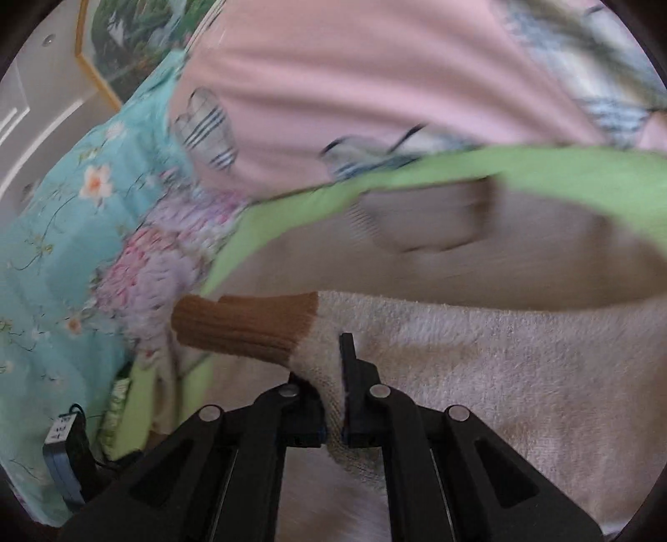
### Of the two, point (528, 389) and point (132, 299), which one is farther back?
point (132, 299)

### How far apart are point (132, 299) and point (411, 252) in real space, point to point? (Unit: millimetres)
529

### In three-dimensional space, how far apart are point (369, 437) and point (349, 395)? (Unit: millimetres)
16

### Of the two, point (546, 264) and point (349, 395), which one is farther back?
point (546, 264)

